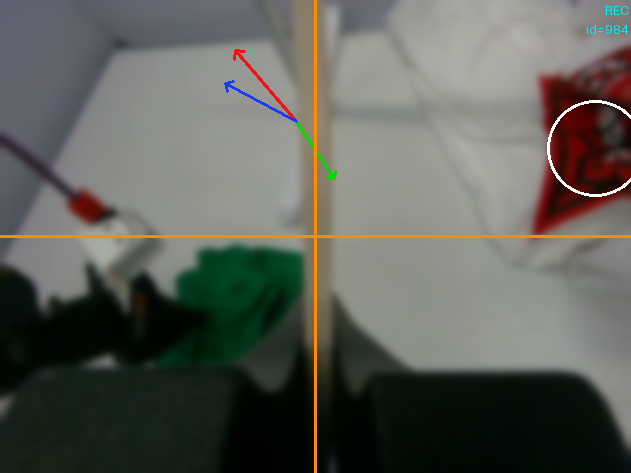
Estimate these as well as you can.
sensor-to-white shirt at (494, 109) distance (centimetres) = 46.3
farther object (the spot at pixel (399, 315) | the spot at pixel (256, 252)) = spot at pixel (256, 252)
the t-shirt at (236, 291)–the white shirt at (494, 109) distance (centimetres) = 37.5
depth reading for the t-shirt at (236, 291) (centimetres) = 44.9
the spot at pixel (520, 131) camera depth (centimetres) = 43.7
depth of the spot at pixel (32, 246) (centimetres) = 69.4
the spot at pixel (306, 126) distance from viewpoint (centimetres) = 9.6
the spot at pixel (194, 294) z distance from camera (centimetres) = 46.5
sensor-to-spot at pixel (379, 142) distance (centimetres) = 52.2
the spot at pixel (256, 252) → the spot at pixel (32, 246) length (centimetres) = 46.7
